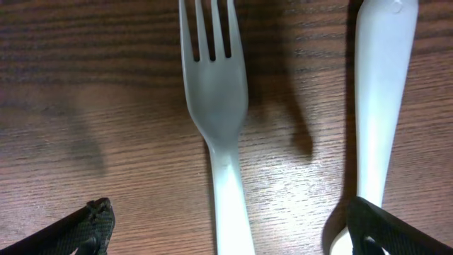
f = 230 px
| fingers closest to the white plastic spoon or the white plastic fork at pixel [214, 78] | the white plastic fork |
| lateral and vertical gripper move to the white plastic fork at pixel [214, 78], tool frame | left 0.004 metres / up 0.050 metres |
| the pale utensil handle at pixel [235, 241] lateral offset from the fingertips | right 0.006 metres |
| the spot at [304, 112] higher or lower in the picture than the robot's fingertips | higher |
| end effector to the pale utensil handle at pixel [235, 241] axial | 0.014 metres |
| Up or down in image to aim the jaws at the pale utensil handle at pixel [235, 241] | down |
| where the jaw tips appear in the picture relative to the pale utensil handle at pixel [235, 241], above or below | above |
